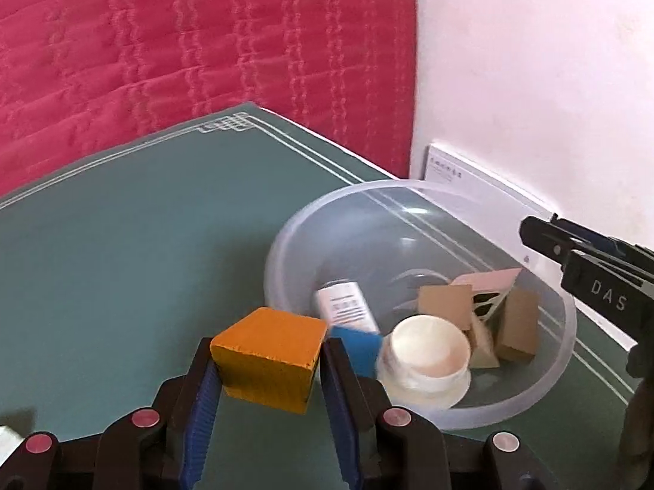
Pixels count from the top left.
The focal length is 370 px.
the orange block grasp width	1.2 in.
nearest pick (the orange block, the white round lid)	The orange block.
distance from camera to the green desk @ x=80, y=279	11.7 in.
